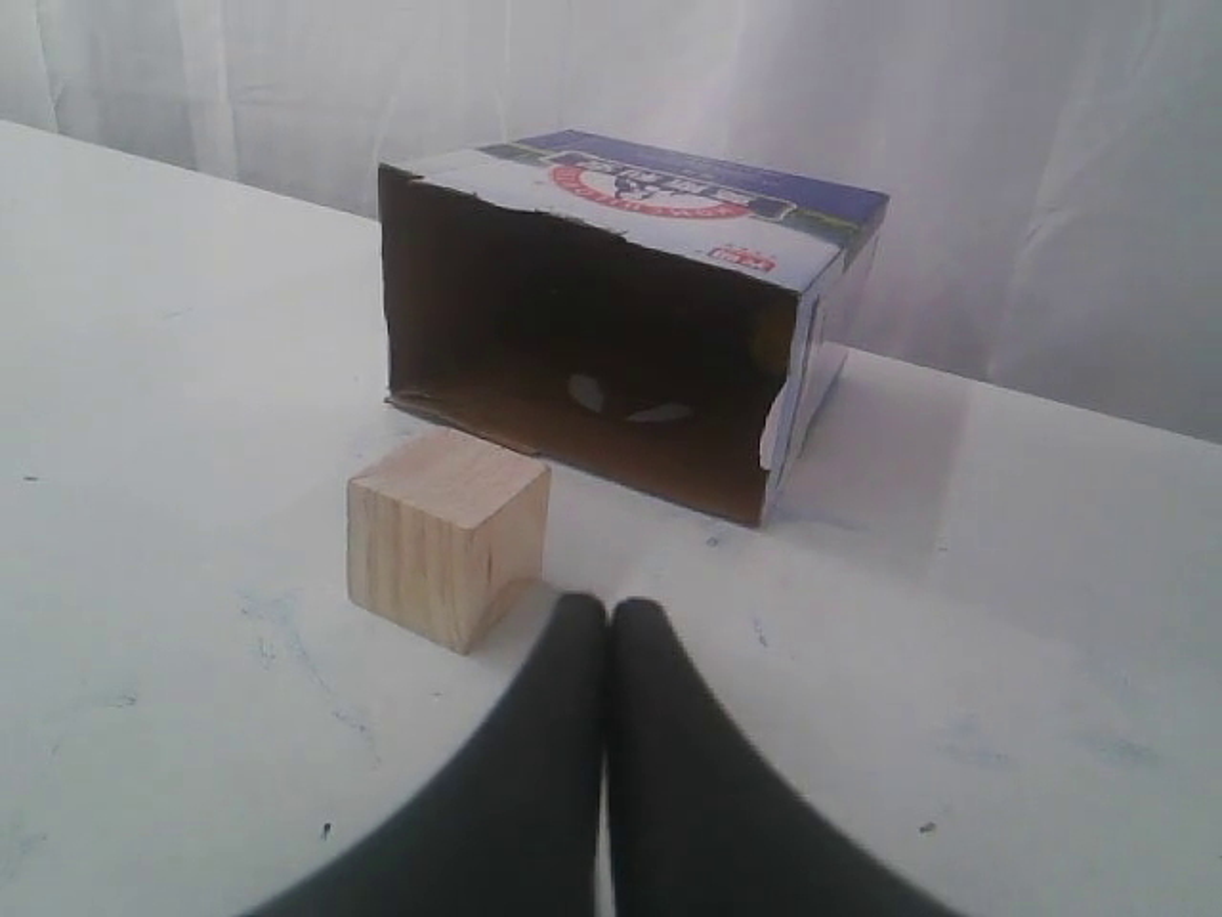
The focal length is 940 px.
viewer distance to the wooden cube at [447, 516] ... 35.8 centimetres
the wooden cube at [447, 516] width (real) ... 9.1 centimetres
